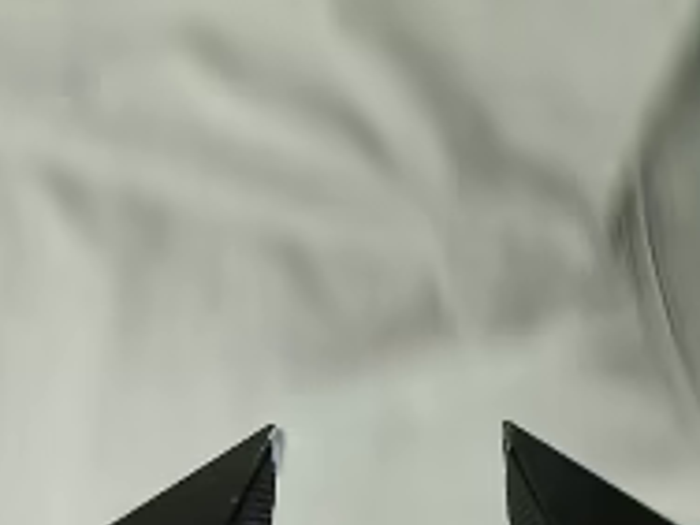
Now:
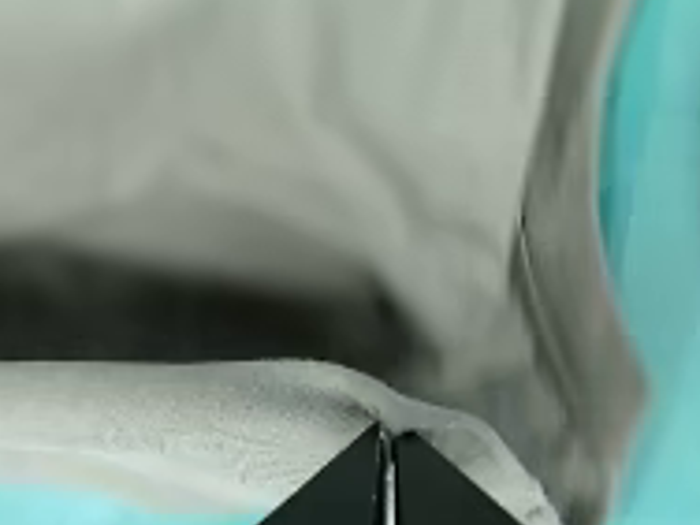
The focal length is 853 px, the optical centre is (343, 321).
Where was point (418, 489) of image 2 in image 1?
on the gripper
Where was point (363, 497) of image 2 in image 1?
on the gripper
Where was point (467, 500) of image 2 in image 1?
on the gripper
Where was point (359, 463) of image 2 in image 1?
on the gripper
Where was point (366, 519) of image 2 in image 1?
on the gripper
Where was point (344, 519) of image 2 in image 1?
on the gripper
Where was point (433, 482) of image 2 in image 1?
on the gripper
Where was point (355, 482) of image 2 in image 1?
on the gripper
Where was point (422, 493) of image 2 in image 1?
on the gripper
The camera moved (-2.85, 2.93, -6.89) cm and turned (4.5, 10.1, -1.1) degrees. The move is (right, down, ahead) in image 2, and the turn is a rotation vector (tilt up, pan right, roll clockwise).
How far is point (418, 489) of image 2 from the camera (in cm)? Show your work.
Match in image 1: it moves with the camera, so can't triangulate
Depth by eye ~ 14.0 cm
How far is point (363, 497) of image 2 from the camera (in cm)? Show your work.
Match in image 1: it moves with the camera, so can't triangulate
Depth by eye ~ 13.2 cm
